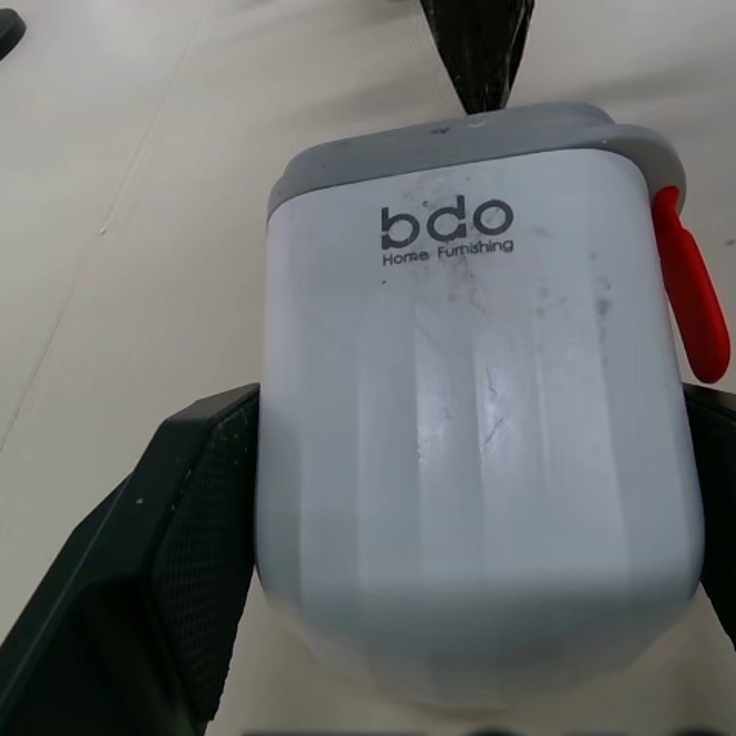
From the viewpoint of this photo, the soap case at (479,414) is 76 mm away.
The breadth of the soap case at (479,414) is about 58 mm.
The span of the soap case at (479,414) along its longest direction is 84 mm.
